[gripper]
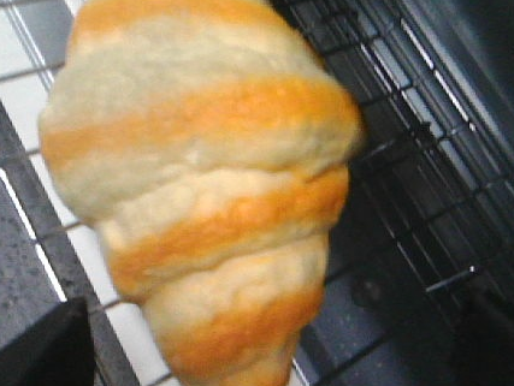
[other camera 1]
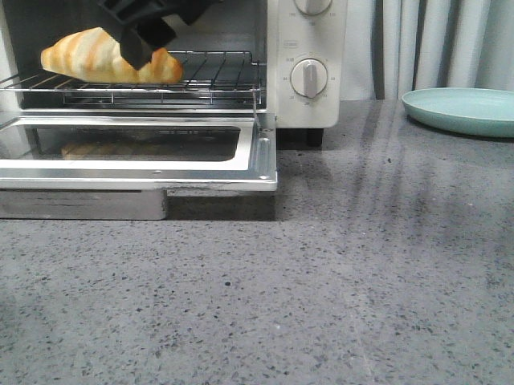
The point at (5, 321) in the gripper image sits 20.8 centimeters from the camera.
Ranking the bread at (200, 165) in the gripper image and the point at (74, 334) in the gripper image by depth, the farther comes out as the bread at (200, 165) in the gripper image.
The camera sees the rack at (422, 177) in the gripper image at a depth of 26.9 centimeters.
